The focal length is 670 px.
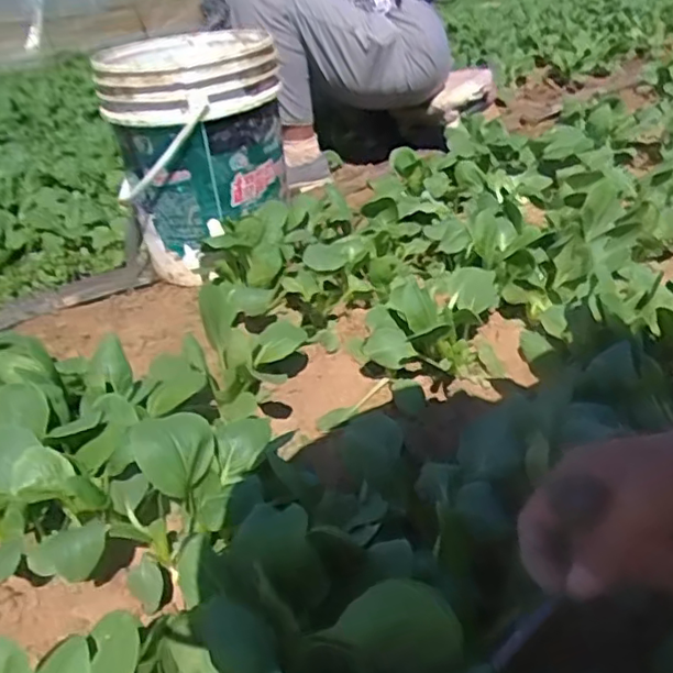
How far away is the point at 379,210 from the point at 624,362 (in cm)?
51.3

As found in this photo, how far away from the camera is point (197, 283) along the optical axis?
45.83 inches

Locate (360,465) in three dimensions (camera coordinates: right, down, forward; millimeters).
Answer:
(19, 104, 543)

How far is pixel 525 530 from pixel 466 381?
45.7cm

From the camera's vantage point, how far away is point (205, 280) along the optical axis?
112.6cm

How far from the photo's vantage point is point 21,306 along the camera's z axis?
3.537 ft

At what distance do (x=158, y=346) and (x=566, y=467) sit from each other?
2.336ft

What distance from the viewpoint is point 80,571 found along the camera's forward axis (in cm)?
52.4

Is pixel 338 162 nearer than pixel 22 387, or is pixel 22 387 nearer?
pixel 22 387

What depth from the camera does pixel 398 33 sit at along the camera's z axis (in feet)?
5.206

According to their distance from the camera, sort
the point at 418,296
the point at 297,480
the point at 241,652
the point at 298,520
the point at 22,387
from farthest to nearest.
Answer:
the point at 418,296
the point at 22,387
the point at 297,480
the point at 298,520
the point at 241,652

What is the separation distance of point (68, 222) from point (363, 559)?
1.058 meters

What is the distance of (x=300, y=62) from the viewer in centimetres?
144.2

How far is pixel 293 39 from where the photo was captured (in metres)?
1.380

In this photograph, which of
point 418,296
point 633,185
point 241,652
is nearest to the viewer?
point 241,652

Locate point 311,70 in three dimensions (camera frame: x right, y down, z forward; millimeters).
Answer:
(-55, -594, 1502)

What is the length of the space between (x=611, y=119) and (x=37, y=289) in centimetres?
128.7

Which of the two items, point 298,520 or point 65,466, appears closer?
point 298,520

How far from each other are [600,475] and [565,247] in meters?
0.591

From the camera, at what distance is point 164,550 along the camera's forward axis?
1.897 feet

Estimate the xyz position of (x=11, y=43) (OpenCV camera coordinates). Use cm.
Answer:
(-116.7, -105.3, 241.5)

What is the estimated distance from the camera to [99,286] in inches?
46.62

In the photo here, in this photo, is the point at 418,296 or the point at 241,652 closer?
the point at 241,652
